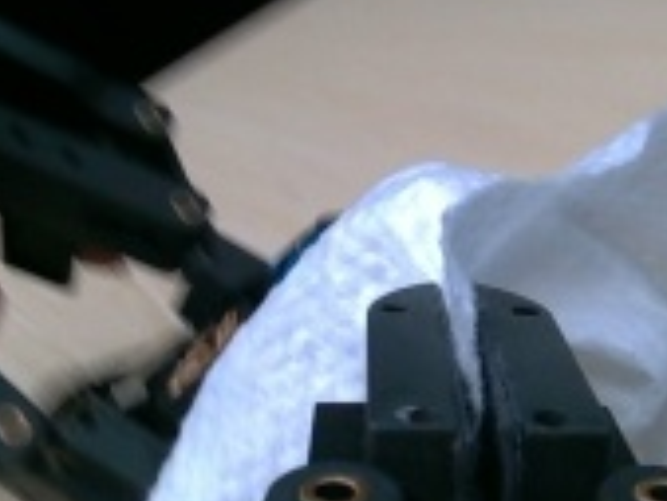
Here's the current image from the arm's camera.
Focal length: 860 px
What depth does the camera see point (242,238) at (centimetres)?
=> 38.5 centimetres, roughly.
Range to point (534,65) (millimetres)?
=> That's 422 millimetres.
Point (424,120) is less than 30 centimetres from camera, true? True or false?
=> False
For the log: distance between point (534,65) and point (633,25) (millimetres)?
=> approx 51 millimetres
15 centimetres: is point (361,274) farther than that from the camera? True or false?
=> False
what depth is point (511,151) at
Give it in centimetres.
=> It's roughly 36.4 centimetres from the lens.
